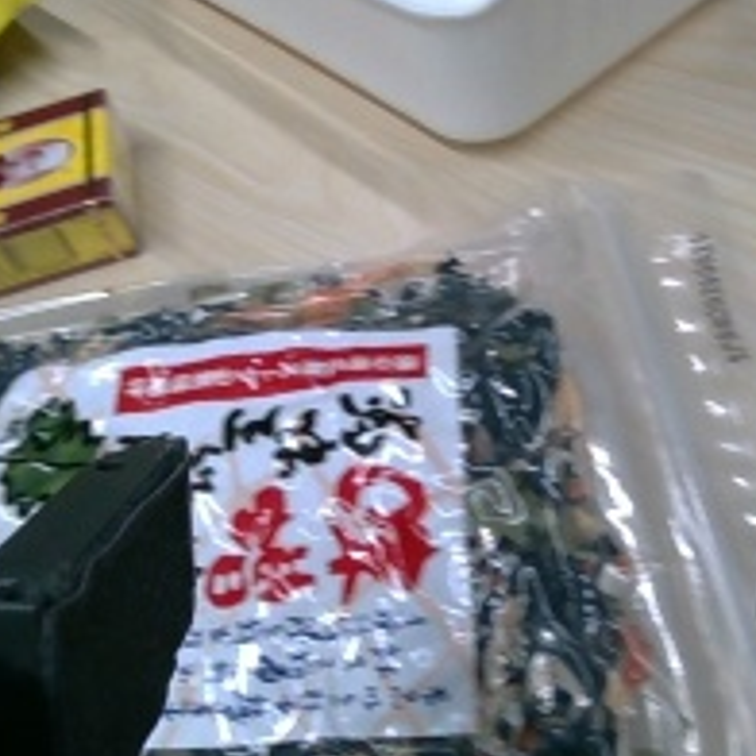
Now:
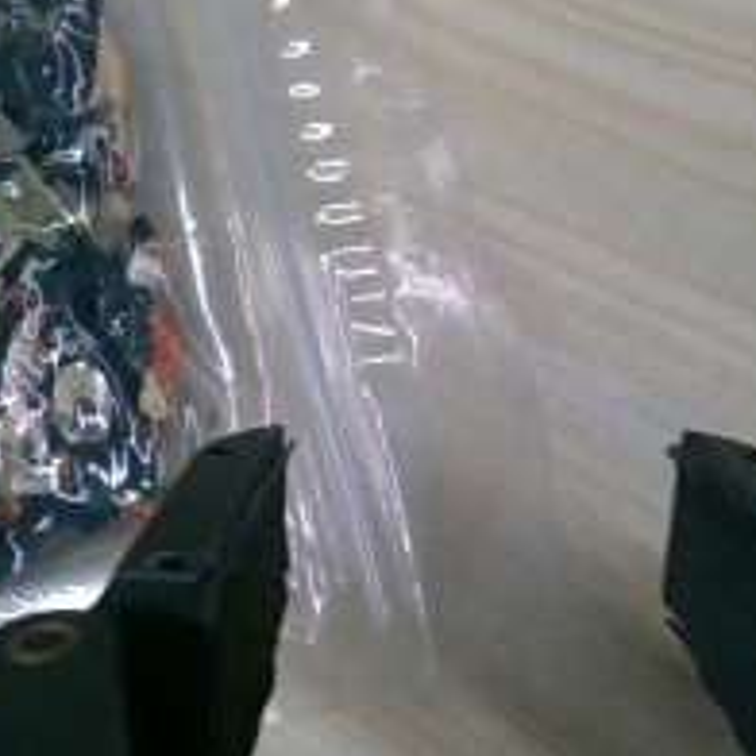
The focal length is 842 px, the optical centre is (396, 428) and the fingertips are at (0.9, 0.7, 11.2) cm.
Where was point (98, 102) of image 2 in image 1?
[561, 429]
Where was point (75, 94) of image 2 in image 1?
[540, 419]
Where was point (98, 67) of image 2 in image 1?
[558, 400]
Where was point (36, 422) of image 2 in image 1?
[513, 697]
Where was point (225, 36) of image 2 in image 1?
[661, 390]
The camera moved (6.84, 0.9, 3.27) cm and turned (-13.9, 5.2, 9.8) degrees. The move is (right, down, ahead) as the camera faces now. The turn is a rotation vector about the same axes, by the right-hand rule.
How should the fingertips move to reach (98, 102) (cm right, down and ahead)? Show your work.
Same point in image 1: (561, 429)
Lens distortion: small
Corrected for the turn = (561, 429) rotated by (13.9, -5.2, -9.8) degrees = (467, 200)
Disparity in x = 467 - 98 = 369 px
Pixels from centre = 467 - 396 = 71 px
Depth = (focal length · move right - pixels from centre · move ahead) / disparity = (842 · 6.84 - 71 · 3.27) / 369 = (5759.28 - 232.17) / 369 = 5527.11 / 369 = 15.0 cm
Right of the camera = (x - centre x) · depth / focal length = (98 - 396) · 15.0 / 842 = -5.3 cm
Down from the camera = (y - centre y) · depth / focal length = (102 - 428) · 15.0 / 842 = -5.8 cm
From the fingertips = (right, down, depth) - fingertips = (-5.3, -5.8, 15.0) - (0.9, 0.7, 11.2) = (-6.2, -6.5, 3.8) cm
Between the fingers? no
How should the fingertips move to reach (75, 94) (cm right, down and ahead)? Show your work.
Same point in image 1: (540, 419)
Lens distortion: small
Corrected for the turn = (540, 419) rotated by (13.9, -5.2, -9.8) degrees = (445, 193)
Disparity in x = 445 - 75 = 370 px
Pixels from centre = 445 - 396 = 49 px
Depth = (focal length · move right - pixels from centre · move ahead) / disparity = (842 · 6.84 - 49 · 3.27) / 370 = (5759.28 - 160.23) / 370 = 5599.05 / 370 = 15.1 cm
Right of the camera = (x - centre x) · depth / focal length = (75 - 396) · 15.1 / 842 = -5.8 cm
Down from the camera = (y - centre y) · depth / focal length = (94 - 428) · 15.1 / 842 = -6.0 cm
From the fingertips = (right, down, depth) - fingertips = (-5.8, -6.0, 15.1) - (0.9, 0.7, 11.2) = (-6.7, -6.7, 3.9) cm
Between the fingers? no
